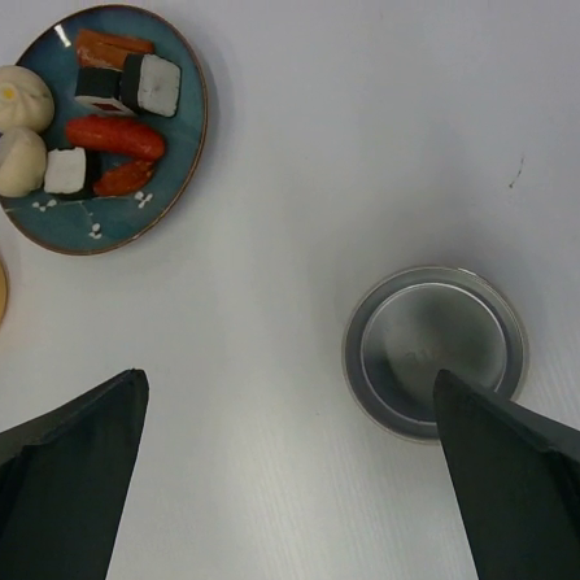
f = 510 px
1. If this photo were printed on thin paper, held up to a light and viewed from the back, on which side would the round metal bowl at x=435, y=318 be: right or left?
left
2. To push the round metal bowl at x=435, y=318 off the farther of the photo's left and right edges, which side of it do I poke, left or right?
right
